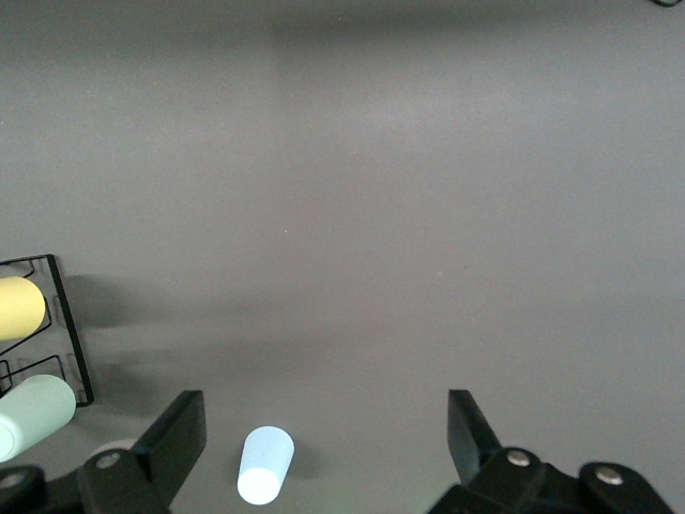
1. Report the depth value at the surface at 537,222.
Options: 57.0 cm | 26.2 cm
57.0 cm
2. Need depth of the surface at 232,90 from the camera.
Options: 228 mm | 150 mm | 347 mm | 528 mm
528 mm
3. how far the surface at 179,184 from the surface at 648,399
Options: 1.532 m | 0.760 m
0.760 m
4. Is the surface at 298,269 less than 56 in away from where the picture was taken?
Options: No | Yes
Yes
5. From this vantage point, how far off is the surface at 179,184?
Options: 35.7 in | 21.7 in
21.7 in
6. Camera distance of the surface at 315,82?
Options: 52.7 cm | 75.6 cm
52.7 cm
